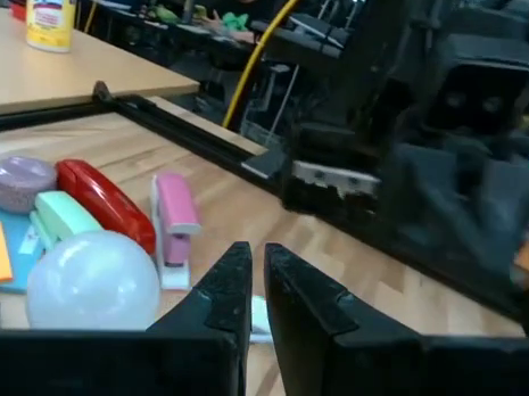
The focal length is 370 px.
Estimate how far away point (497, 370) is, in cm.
3.4
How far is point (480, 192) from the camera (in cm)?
17.2
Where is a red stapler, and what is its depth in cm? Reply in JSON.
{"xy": [84, 181], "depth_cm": 36.7}
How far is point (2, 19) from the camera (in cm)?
105.9
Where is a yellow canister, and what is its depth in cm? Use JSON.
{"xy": [48, 19], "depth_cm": 87.0}
